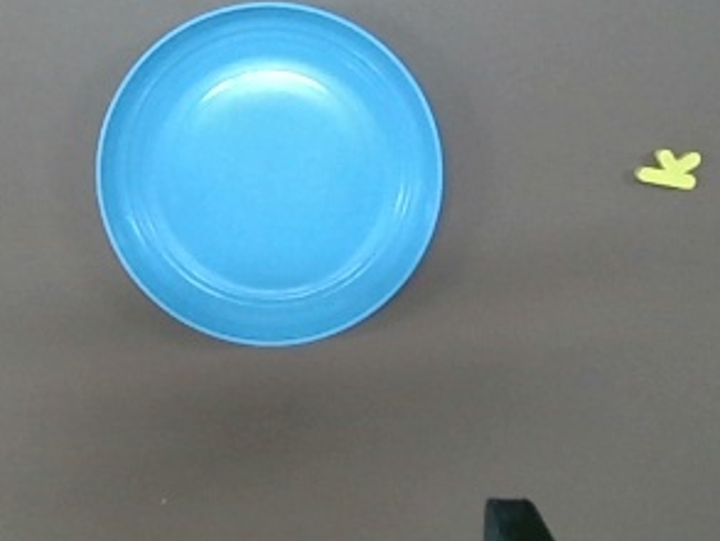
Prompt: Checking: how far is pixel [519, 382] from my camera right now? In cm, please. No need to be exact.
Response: About 60 centimeters

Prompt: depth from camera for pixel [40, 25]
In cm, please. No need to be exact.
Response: About 54 centimeters

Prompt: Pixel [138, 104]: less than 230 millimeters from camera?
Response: No

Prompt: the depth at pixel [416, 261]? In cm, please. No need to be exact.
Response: About 55 centimeters

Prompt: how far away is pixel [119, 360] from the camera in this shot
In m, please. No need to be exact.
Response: About 0.58 meters

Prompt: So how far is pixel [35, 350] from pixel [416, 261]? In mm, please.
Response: About 237 millimeters

